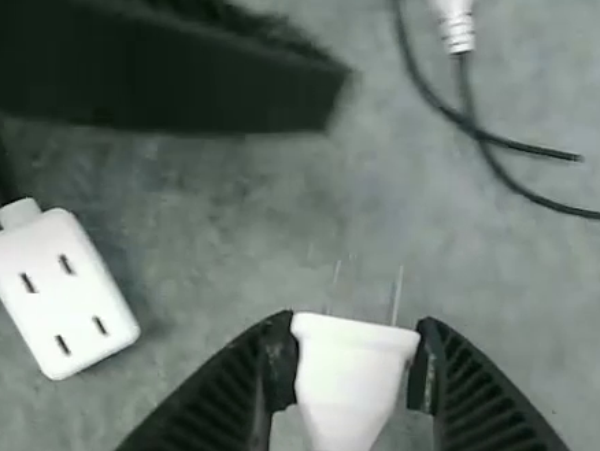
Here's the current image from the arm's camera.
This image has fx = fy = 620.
1. what depth is the loose white outlet block located at (55, 292) at
Around 200 millimetres.
2. The loose white outlet block located at (55, 292), length end to end?
Around 57 millimetres.
